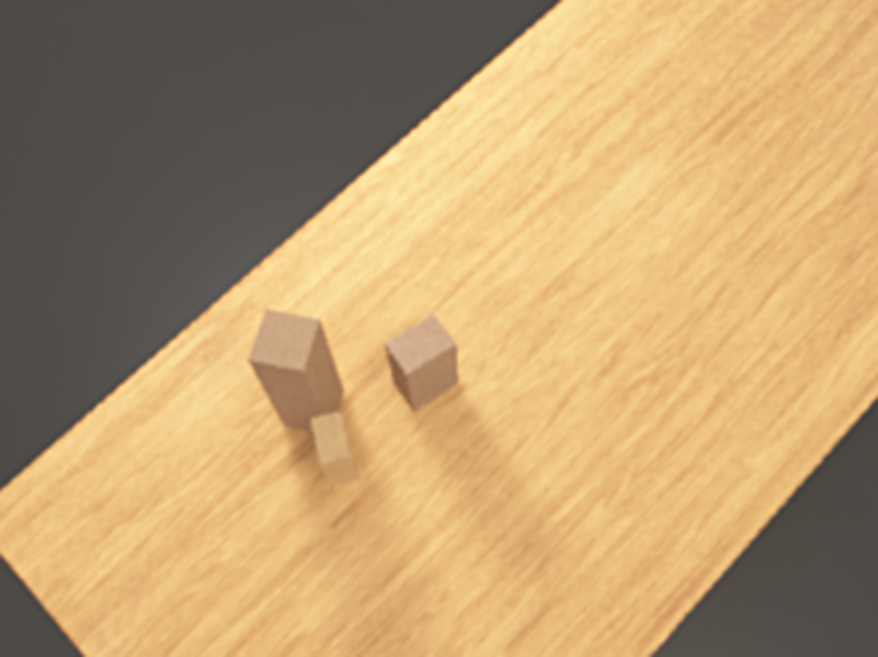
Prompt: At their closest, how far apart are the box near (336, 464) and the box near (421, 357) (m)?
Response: 0.08 m

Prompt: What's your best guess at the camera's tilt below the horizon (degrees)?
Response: 64 deg

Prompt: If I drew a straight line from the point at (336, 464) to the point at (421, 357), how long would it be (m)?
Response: 0.16 m

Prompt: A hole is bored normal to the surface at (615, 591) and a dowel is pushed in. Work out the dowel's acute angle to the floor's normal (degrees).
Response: 0 deg

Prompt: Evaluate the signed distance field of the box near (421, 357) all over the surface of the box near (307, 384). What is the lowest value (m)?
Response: 0.06 m

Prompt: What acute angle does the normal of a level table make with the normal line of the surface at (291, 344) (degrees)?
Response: 0 deg

